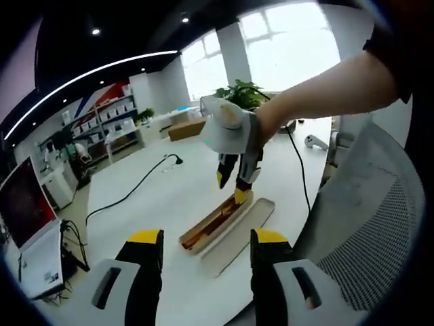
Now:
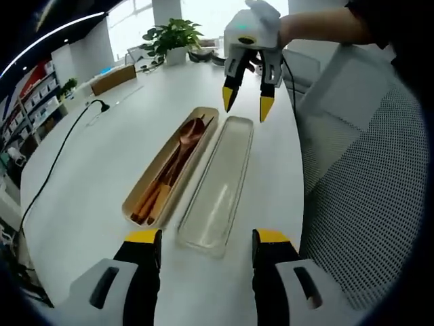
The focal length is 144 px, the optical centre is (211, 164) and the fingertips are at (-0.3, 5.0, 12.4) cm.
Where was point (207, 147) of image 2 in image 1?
[238, 217]
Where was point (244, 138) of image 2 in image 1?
[265, 214]
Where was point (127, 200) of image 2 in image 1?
[182, 235]
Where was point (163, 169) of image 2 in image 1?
[206, 225]
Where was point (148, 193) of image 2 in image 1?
[194, 236]
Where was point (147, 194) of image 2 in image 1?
[194, 236]
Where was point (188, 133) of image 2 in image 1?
[228, 207]
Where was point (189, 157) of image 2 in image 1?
[224, 222]
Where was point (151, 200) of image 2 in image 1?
[195, 239]
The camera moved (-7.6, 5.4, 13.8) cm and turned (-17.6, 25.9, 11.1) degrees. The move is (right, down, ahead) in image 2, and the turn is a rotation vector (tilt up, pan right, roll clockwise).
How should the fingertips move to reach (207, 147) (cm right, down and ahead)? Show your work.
Match in image 1: (238, 217)
Lens distortion: too large to triangulate
Estimated depth ~ 23.3 cm
Right of the camera = (x - centre x) * depth / focal length = (207 - 211) * 23.3 / 144 = -0.6 cm
Down from the camera = (y - centre y) * depth / focal length = (147 - 164) * 23.3 / 144 = -2.8 cm
From the fingertips = (right, down, depth) - fingertips = (-0.6, -2.8, 23.3) - (-0.3, 5.0, 12.4) = (-0.3, -7.8, 10.9) cm
If I closed now, would that point be between the fingertips? no
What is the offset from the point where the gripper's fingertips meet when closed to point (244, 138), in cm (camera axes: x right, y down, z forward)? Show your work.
Match in image 1: (265, 214)
Lens distortion: too large to triangulate
Estimated depth ~ 24.4 cm
Right of the camera ~ 5.8 cm
Down from the camera ~ -4.6 cm
From the fingertips = (right, down, depth) - fingertips = (5.8, -4.6, 24.4) - (-0.3, 5.0, 12.4) = (6.1, -9.6, 12.0) cm
If I closed now, would that point be between the fingertips? no
